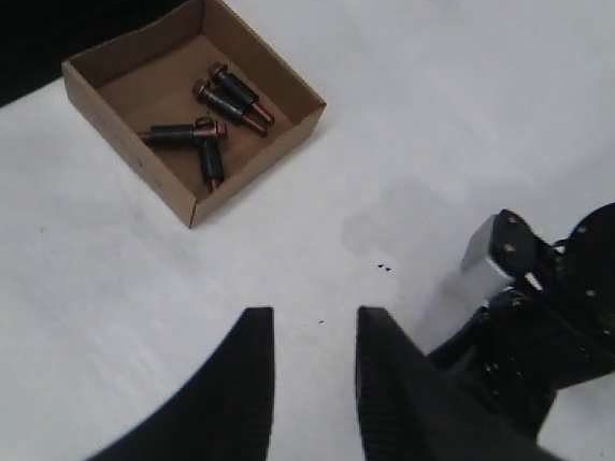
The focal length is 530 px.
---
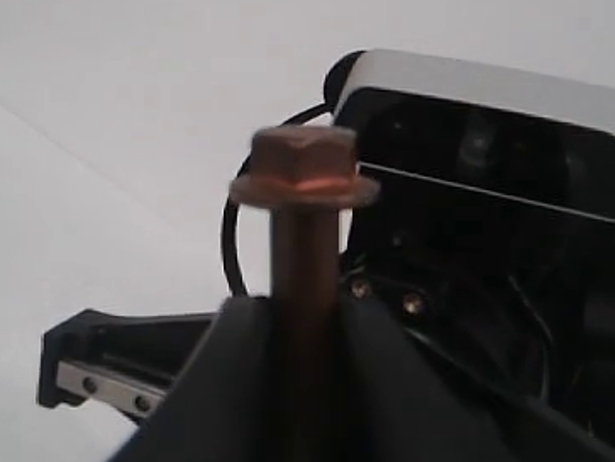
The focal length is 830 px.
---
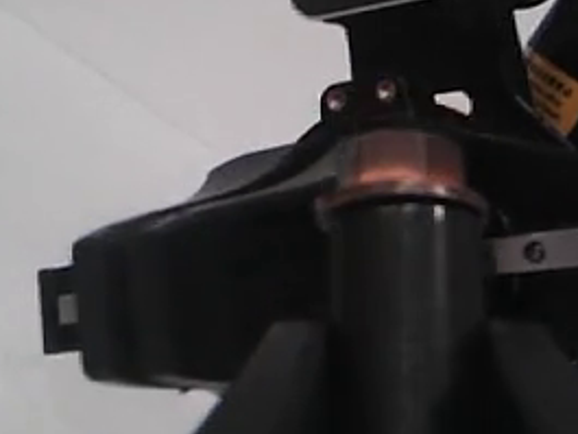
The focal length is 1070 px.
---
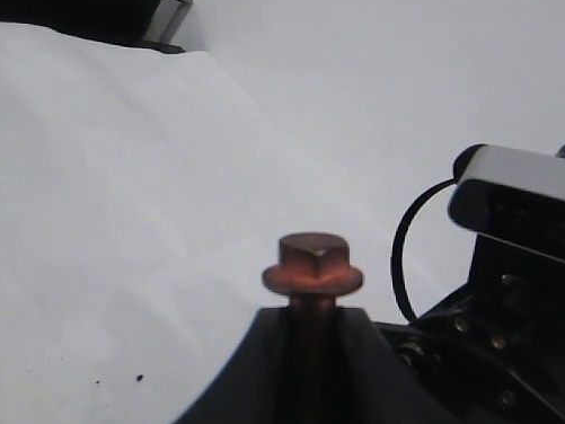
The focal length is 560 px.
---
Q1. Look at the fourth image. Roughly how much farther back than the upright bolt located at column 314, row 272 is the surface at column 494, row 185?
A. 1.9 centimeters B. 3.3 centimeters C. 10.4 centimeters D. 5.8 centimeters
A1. D

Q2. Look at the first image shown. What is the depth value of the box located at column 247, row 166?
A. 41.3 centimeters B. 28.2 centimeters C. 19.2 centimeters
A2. A

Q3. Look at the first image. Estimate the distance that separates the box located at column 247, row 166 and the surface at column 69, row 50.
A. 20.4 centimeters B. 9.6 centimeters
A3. A

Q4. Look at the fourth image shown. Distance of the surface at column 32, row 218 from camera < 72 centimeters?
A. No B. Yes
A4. B

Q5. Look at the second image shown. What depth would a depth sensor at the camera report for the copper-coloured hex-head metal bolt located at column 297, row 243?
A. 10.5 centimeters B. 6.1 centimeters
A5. A

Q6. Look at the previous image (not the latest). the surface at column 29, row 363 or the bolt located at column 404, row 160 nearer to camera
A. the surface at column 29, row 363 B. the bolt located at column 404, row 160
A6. B

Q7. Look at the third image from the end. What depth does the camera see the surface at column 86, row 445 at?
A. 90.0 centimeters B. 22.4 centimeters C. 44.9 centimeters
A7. C

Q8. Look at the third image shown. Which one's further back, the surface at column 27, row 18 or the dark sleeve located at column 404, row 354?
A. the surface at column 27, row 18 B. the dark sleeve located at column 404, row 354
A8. A

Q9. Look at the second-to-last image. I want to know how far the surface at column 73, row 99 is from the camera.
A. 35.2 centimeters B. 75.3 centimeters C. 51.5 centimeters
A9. B

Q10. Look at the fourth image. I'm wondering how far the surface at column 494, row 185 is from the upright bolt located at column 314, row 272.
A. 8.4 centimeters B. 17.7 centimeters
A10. A

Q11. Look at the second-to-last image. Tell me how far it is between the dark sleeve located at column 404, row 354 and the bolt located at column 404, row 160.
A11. 2.0 centimeters

